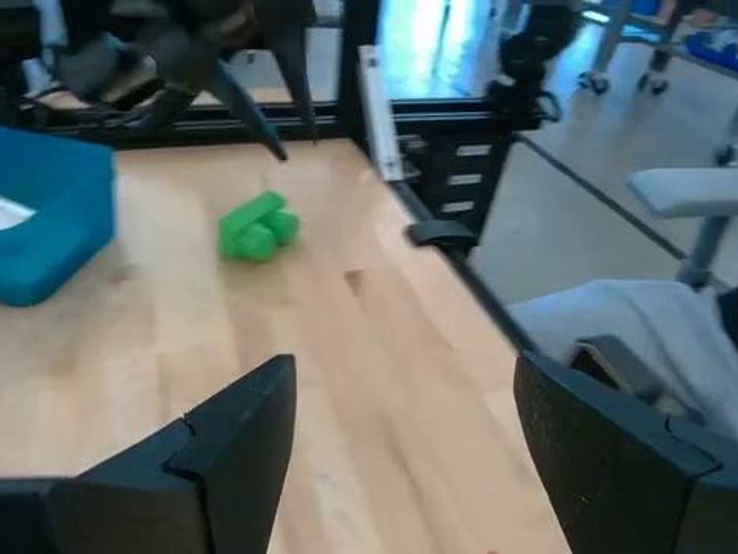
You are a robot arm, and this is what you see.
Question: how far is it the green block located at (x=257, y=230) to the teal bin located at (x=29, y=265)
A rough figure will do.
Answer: 0.15 m

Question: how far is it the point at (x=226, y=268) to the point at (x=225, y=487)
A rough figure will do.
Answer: 0.33 m

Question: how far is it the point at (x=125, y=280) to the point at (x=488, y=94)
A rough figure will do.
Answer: 0.54 m

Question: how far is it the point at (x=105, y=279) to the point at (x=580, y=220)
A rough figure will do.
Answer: 2.17 m

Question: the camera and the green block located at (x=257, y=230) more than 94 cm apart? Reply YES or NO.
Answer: NO

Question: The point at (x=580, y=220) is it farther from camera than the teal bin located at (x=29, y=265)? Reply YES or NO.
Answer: YES

